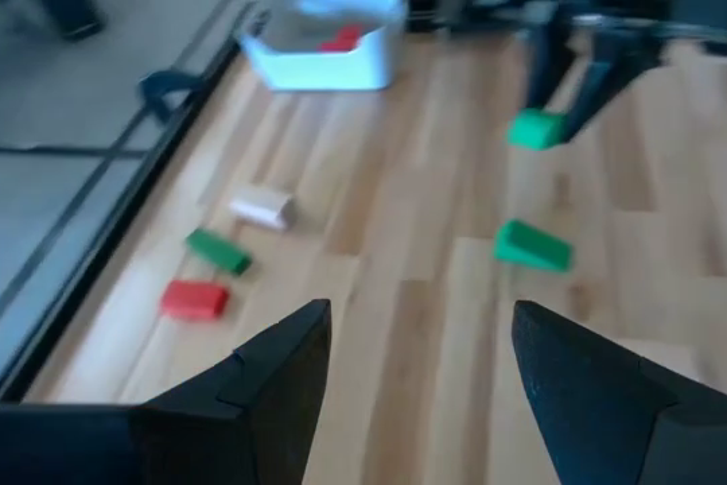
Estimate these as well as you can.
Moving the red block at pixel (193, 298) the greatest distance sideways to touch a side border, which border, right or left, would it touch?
right
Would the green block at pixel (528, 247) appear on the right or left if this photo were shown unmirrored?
right
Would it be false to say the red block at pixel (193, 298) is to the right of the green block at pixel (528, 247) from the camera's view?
yes
